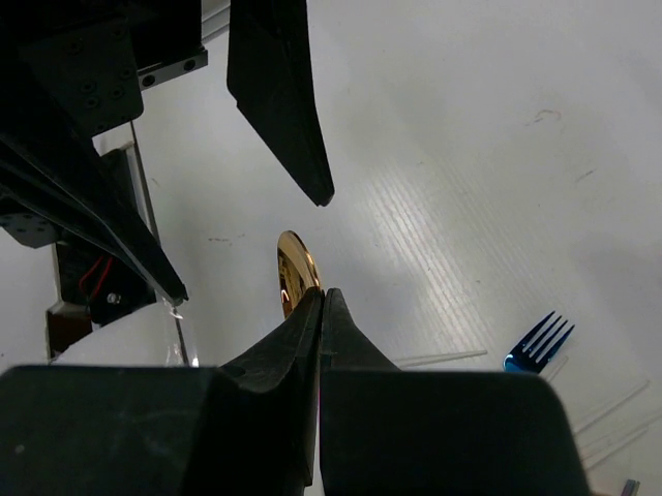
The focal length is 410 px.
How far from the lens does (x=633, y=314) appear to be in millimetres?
288

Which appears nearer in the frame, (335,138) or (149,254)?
(149,254)

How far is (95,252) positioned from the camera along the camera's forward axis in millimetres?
422

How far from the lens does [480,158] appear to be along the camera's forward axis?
14.05 inches

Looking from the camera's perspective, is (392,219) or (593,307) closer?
(593,307)

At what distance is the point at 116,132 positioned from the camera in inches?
19.32

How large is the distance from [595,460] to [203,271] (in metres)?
0.352

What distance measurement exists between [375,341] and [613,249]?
0.196 m

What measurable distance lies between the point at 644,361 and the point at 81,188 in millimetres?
342

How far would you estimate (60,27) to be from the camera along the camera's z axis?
0.410 ft

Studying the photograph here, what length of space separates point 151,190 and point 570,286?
42.1 centimetres

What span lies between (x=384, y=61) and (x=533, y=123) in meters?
0.163

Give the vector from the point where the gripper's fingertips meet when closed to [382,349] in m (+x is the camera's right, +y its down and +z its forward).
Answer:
(0.040, 0.066, 0.179)

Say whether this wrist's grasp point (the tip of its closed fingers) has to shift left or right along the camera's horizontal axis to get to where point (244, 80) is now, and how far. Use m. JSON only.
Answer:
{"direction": "left", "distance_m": 0.035}

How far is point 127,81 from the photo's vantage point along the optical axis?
0.512ft

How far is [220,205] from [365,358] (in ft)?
1.196

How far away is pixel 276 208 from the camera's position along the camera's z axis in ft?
1.305

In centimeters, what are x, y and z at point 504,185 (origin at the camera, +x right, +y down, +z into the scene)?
(13.9, -5.1, 34.3)

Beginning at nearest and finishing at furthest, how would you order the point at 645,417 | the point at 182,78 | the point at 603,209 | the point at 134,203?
the point at 645,417
the point at 603,209
the point at 134,203
the point at 182,78

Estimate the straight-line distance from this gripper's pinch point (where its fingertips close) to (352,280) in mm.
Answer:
206

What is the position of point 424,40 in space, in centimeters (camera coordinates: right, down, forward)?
(8.7, -21.0, 41.4)

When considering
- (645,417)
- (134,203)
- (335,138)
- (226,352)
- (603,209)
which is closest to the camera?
(645,417)

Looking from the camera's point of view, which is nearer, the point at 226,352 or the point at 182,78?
the point at 226,352

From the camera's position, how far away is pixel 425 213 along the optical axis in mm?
355

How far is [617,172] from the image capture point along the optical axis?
322 millimetres

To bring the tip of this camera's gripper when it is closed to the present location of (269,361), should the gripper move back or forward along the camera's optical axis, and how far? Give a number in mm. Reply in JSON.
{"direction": "back", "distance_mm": 68}

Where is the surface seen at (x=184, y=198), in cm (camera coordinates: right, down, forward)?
(-16.6, -4.9, 43.3)
